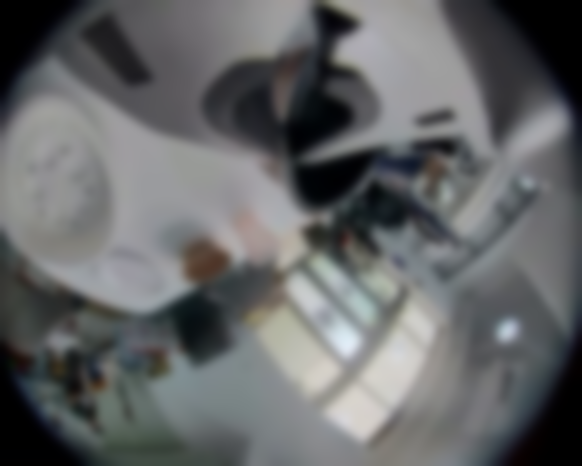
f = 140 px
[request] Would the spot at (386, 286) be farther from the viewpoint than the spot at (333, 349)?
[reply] Yes.
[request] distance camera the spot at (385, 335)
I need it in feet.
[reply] Around 8.2ft.
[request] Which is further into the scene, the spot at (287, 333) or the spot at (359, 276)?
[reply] The spot at (359, 276).
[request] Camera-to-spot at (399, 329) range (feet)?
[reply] Around 8.5ft.
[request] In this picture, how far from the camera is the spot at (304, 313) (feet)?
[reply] Around 9.3ft.
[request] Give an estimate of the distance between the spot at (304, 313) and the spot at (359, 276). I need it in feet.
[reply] Around 6.1ft.
